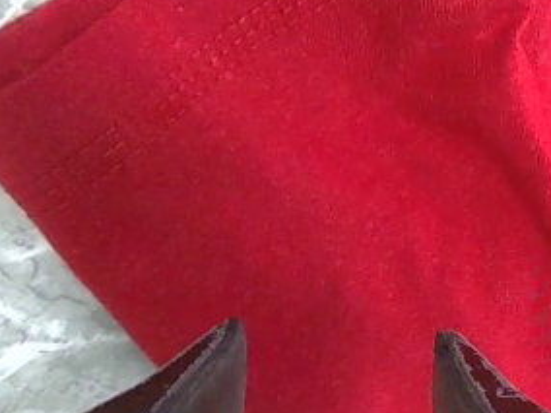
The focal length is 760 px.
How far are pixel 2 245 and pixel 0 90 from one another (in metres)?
0.03

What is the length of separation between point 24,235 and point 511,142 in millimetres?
116

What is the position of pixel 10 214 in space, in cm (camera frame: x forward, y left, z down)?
(16.5, 5.4, 0.2)

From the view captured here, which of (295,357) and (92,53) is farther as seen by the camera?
(295,357)

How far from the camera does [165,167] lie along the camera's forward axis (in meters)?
0.17

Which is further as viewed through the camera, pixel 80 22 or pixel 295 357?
pixel 295 357

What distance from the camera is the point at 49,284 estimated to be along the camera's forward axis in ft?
0.56

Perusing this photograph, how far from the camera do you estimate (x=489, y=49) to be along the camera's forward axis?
175 mm

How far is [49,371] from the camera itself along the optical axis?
0.575ft

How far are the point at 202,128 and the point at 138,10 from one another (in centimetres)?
2.7

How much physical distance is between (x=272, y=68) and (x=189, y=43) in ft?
0.06

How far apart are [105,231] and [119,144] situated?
2.0 centimetres

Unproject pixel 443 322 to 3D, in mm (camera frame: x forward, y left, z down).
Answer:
(205, -47, 32)

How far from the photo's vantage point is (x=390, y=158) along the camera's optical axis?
18.5cm

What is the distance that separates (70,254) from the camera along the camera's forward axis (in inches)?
6.60

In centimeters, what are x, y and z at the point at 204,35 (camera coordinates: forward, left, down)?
(16.2, 1.4, -3.5)

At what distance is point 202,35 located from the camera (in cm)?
16.2

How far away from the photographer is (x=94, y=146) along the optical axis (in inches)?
6.38

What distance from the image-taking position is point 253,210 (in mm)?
177
